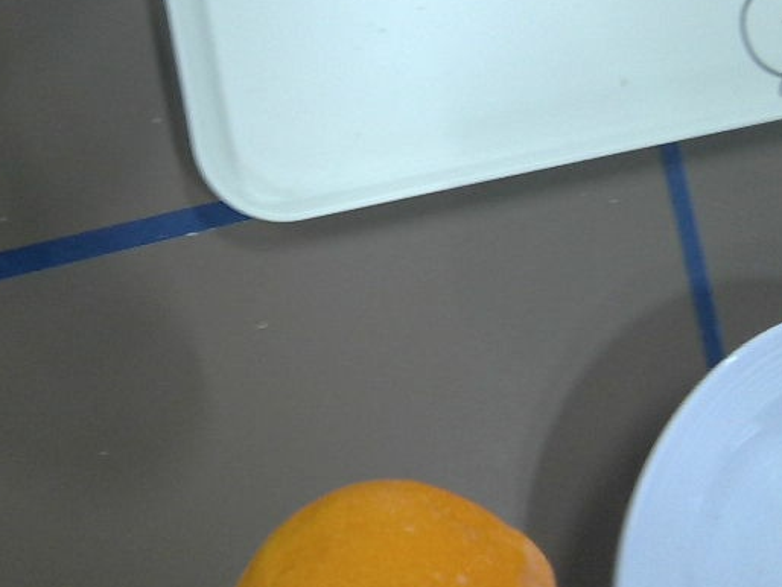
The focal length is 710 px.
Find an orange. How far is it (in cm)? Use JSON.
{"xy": [379, 545], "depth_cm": 12.8}
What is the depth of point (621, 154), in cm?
31.2
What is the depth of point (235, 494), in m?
0.274
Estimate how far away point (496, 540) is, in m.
0.136
